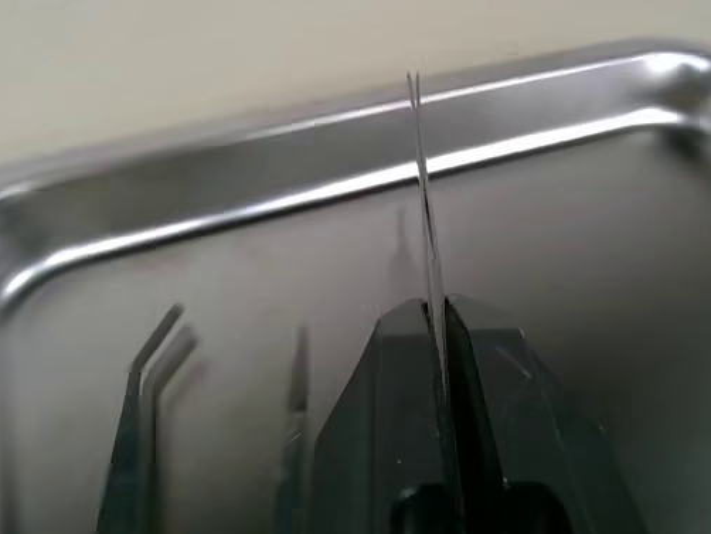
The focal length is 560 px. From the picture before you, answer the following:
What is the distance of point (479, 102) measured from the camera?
182 mm

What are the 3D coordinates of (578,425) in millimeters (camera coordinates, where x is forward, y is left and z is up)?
(62, -25, -18)

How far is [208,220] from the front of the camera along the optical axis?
0.172 meters

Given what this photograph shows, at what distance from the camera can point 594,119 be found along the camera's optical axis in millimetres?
197

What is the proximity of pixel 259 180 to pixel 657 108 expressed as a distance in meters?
0.147

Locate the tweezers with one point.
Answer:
(143, 402)

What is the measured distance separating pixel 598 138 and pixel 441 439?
173 millimetres

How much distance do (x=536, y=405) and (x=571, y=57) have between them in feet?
0.518

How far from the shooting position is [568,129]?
197 mm

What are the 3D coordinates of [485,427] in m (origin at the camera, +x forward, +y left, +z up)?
(0.063, -0.015, -0.018)

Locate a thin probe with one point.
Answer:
(421, 190)

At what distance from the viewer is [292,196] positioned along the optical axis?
177 millimetres

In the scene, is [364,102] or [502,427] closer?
[502,427]

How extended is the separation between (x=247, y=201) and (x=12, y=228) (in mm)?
65

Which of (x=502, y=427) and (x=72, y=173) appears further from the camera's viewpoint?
(x=72, y=173)

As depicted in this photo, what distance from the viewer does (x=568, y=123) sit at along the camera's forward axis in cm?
19.6

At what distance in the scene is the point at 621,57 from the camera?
0.600ft

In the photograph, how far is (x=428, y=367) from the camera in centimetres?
7.3
